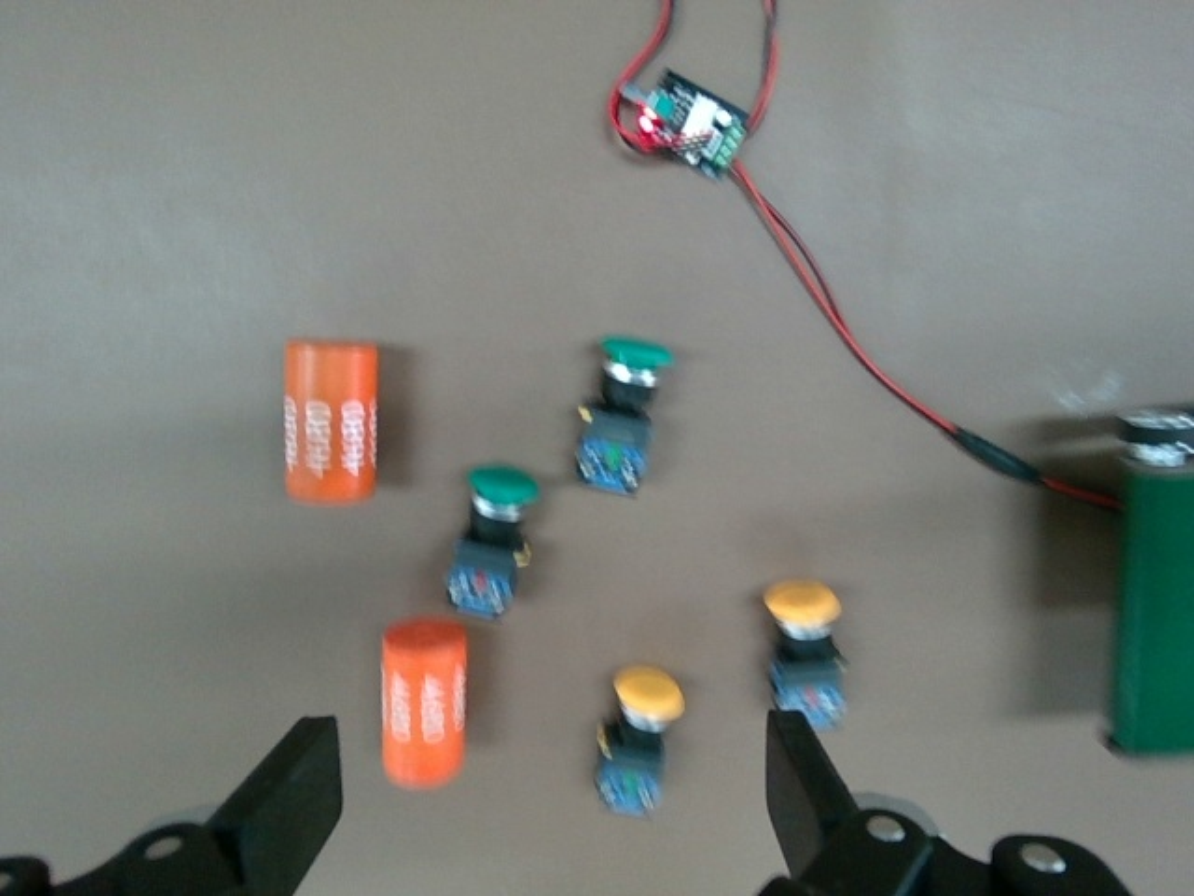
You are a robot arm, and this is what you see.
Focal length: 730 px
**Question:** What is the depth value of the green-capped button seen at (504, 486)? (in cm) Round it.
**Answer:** 38 cm

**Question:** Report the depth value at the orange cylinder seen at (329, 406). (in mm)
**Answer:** 360 mm

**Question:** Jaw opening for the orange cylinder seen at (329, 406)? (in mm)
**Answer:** 45 mm

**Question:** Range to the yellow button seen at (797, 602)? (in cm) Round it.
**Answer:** 40 cm

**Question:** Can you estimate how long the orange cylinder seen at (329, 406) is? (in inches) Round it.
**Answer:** 3 in

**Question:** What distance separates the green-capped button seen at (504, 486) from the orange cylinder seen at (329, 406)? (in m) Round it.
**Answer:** 0.10 m

